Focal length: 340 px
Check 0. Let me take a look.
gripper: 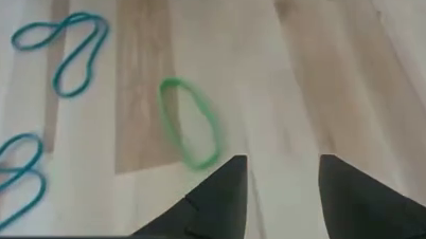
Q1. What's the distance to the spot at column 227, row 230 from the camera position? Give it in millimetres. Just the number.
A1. 70

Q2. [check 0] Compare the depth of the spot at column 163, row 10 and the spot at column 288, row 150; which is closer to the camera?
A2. spot at column 288, row 150

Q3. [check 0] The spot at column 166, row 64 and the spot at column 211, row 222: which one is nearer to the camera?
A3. spot at column 211, row 222

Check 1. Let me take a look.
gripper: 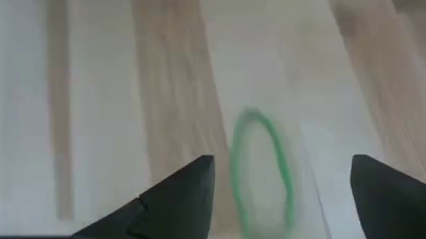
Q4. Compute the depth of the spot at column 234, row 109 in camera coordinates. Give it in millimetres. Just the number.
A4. 208

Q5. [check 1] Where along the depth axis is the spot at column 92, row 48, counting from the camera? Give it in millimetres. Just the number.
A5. 234

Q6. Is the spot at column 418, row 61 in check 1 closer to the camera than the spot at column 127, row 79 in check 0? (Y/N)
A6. Y

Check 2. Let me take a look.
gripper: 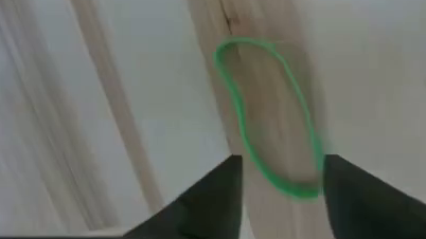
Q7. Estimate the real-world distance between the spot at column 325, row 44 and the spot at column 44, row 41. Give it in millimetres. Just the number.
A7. 110

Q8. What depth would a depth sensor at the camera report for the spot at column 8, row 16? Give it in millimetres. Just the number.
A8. 141

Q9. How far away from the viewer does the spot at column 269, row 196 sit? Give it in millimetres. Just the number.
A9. 152

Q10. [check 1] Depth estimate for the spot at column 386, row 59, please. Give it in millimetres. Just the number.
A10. 208

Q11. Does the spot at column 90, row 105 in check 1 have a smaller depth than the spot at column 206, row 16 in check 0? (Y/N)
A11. Y

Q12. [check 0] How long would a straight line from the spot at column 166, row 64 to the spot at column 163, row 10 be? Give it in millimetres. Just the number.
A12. 59

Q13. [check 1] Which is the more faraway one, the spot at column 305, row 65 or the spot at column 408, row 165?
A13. spot at column 305, row 65

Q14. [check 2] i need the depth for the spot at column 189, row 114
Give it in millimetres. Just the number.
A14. 144

